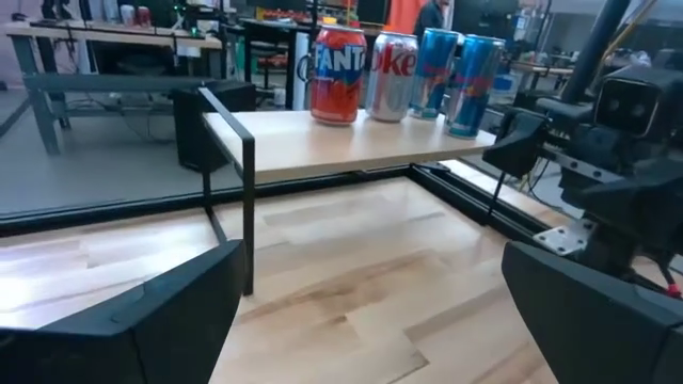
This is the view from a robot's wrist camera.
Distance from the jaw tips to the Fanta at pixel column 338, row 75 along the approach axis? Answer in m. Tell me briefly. Something like 0.38 m.
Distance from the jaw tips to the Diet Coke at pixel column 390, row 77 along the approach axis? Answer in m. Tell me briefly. Something like 0.43 m.
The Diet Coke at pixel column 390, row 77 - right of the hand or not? yes
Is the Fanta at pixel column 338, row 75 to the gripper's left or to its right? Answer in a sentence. It's left for the Fanta at pixel column 338, row 75.
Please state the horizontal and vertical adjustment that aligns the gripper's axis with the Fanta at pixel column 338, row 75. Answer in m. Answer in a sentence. To center the Fanta at pixel column 338, row 75 on the tool axis, the gripper moves 0.02 m to the left and 0.05 m up.
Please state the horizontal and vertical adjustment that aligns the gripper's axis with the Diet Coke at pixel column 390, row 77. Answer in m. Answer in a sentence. Move 0.05 m to the right and 0.05 m up.
